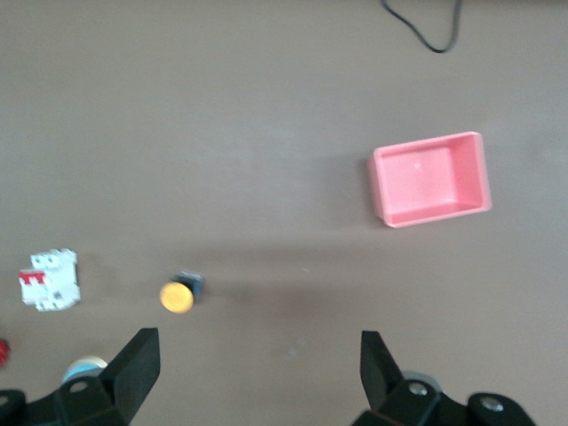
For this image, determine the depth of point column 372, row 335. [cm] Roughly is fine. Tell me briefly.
Point column 372, row 335 appears at a camera distance of 14cm.

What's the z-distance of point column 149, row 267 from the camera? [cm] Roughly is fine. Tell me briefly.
Point column 149, row 267 is at a depth of 53cm.

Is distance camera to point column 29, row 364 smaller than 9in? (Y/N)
N

